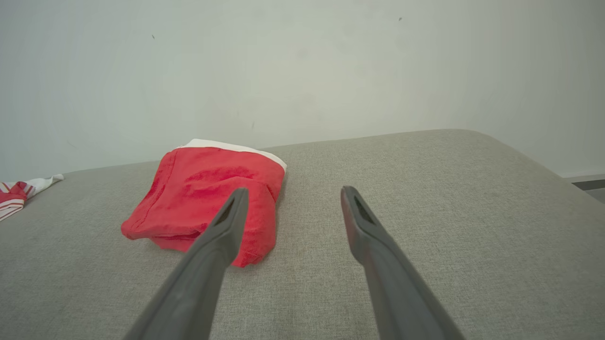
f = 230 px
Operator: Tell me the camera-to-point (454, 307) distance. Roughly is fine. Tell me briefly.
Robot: Somewhere near 17 centimeters.
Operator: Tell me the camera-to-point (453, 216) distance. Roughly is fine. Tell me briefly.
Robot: It's roughly 24 centimeters from the lens.
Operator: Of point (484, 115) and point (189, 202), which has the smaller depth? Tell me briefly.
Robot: point (189, 202)
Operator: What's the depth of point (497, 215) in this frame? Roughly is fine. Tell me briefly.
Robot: Roughly 23 centimeters.
